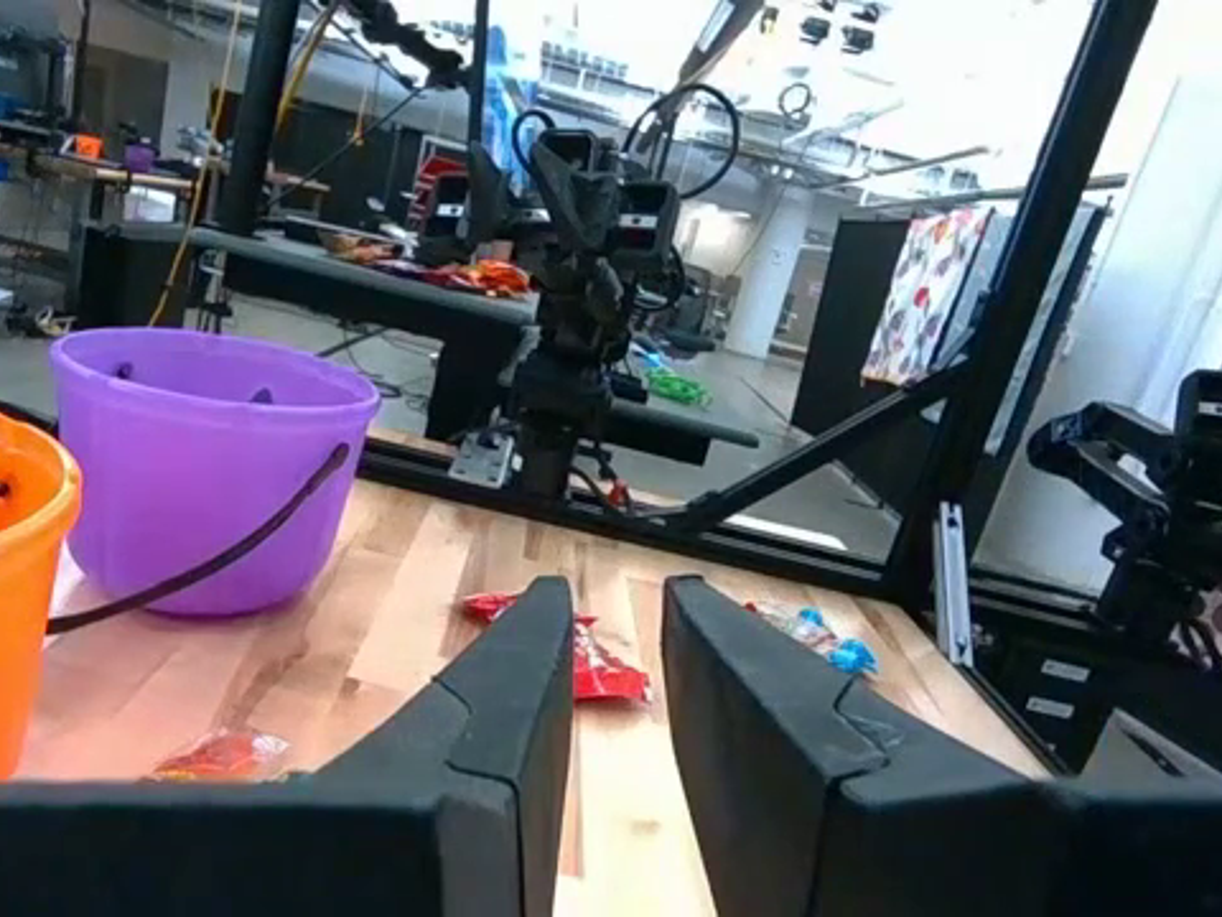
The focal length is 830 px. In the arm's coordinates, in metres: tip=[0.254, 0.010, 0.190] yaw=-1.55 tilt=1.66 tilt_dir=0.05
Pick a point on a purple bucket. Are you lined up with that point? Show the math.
Purple bucket: pixel (207, 419)
Going straight down, the gripper lands: below the picture
Gap right in the picture ≈ -0.164 m
Gap up in the picture ≈ 0.293 m
Picture right, in the arm's axes = (cos(yaw), sin(yaw)) = (cos(-1.55), sin(-1.55)) = (0.021, -1.000)
Picture up, in the arm's axes = (-sin(yaw), cos(yaw)) = (1.000, 0.021)
Move = gap right × picture right + gap up × picture up = -0.164 × (0.021, -1.000) + 0.293 × (1.000, 0.021) = (0.290, 0.170) m
Goal = tip + move = (0.254, 0.010) + (0.290, 0.170) = (0.544, 0.180) m
Distance to move = √(0.290² + 0.170²) = 0.336 m
Lined up (within 0.02 m)? 0.336 ≥ 0.02, so no
